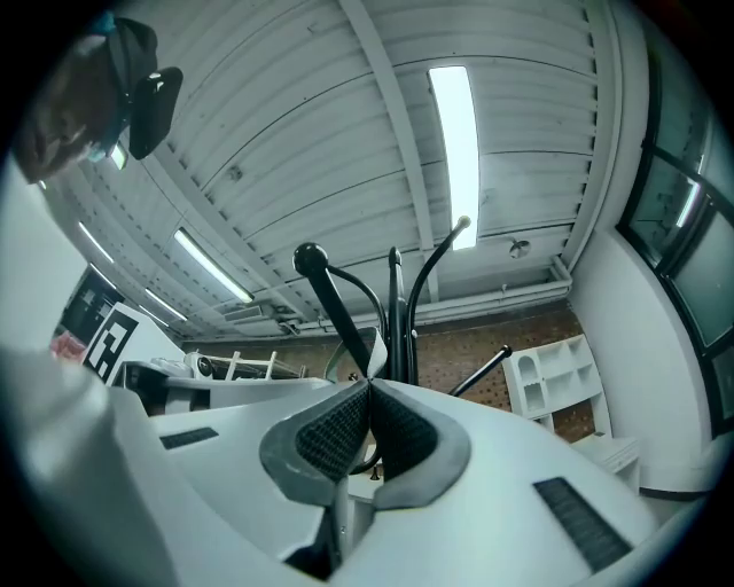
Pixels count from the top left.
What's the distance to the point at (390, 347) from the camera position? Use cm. 24.0
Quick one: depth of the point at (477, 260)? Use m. 1.768
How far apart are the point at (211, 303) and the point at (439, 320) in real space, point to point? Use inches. 161.9
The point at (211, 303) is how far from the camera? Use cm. 274.8
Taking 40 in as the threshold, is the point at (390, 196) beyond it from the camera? yep
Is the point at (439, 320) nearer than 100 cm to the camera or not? nope
